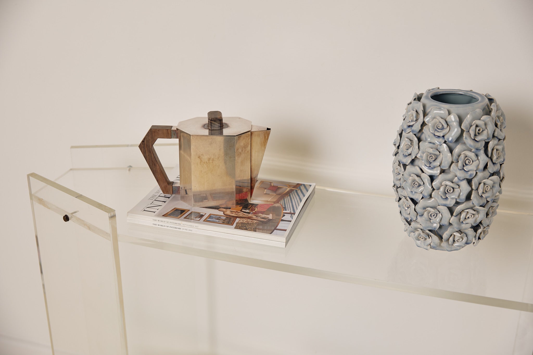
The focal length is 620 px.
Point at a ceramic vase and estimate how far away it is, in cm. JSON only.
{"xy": [450, 167], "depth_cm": 80.1}
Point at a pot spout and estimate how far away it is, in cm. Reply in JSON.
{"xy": [257, 151], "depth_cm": 95.5}
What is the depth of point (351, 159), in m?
1.061
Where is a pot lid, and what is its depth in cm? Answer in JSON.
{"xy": [215, 125], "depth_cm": 92.3}
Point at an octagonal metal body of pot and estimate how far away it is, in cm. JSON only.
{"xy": [216, 163], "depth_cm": 92.6}
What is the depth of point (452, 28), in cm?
94.2
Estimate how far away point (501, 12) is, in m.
0.917
